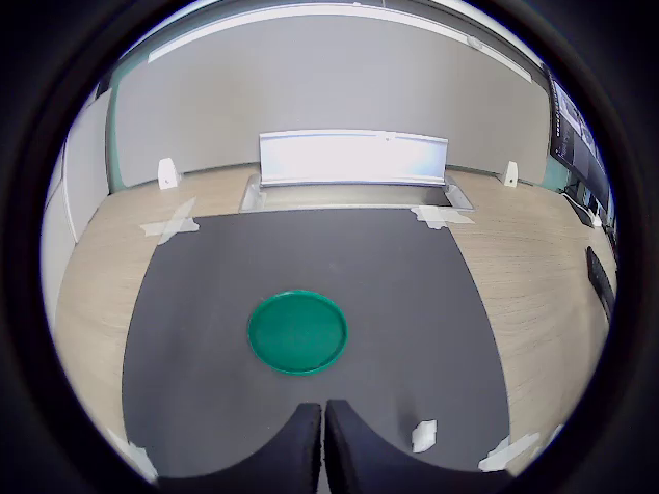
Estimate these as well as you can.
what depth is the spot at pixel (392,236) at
13.8 inches.

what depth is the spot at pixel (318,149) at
17.5 inches.

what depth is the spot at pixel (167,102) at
13.7 inches.

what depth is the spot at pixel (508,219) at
15.8 inches.

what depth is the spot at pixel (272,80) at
14.4 inches.

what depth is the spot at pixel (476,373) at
8.4 inches.

